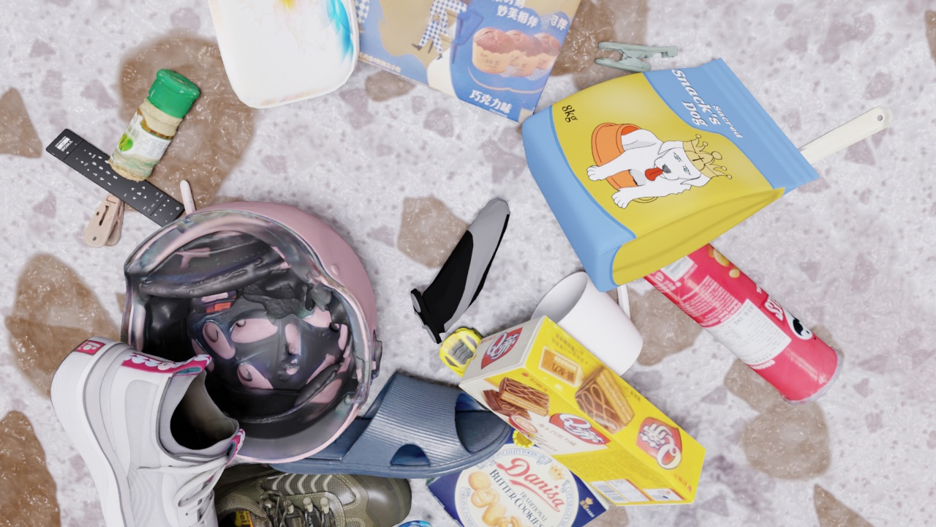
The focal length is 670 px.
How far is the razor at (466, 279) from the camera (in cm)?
67.8
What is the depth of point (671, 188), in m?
0.54
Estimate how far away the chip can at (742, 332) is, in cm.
66.9
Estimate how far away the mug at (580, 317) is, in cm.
68.0
